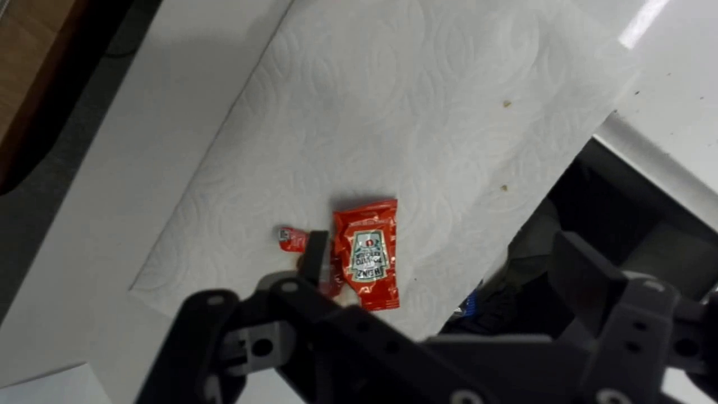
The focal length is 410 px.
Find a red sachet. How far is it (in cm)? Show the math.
Pixel: (365, 239)
Endpoints: (338, 255), (395, 254)
Apparent span = sqrt((395 - 338)^2 + (255 - 254)^2) = 57 px
Physical span: about 3.5 cm
Distance = focal length * physical span / apparent span = 410 * 3.5 / 57 = 25.2 cm
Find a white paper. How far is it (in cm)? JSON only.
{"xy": [70, 386], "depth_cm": 26.8}
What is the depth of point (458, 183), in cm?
24.5
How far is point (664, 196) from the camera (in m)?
0.26
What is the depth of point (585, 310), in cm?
13.5
